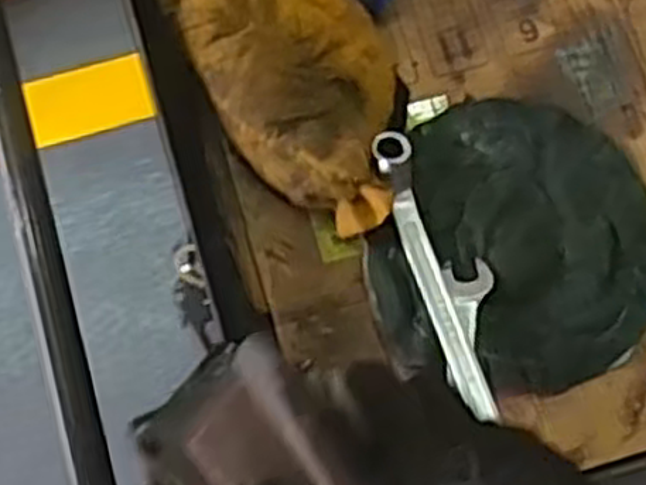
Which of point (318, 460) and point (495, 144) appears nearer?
point (318, 460)

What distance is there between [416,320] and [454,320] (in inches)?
0.97

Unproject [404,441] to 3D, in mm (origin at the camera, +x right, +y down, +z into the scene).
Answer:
(29, 70, 346)

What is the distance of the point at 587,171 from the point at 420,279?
0.397 ft

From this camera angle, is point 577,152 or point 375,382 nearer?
point 375,382

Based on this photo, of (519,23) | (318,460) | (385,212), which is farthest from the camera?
(519,23)

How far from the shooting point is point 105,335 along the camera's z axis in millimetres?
1426

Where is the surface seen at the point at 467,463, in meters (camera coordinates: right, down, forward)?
(0.049, 0.075, 0.335)

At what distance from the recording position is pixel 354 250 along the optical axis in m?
0.557

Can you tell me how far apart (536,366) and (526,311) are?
0.102 feet

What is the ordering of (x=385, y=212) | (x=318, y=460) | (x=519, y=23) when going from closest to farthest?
(x=318, y=460)
(x=385, y=212)
(x=519, y=23)

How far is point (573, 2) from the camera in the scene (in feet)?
1.996

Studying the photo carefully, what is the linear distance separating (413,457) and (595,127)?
312mm

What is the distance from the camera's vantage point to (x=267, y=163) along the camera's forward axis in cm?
54.2

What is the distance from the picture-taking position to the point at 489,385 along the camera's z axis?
0.521 m

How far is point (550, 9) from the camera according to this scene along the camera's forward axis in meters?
0.607

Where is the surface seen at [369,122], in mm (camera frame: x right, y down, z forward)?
(27, -70, 575)

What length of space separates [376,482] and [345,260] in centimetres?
23.8

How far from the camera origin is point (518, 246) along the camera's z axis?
0.554 m

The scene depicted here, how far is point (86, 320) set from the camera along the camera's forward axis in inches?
56.15

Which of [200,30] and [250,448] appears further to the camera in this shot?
[200,30]

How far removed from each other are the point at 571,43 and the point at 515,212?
4.72 inches

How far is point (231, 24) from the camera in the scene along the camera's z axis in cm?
56.2
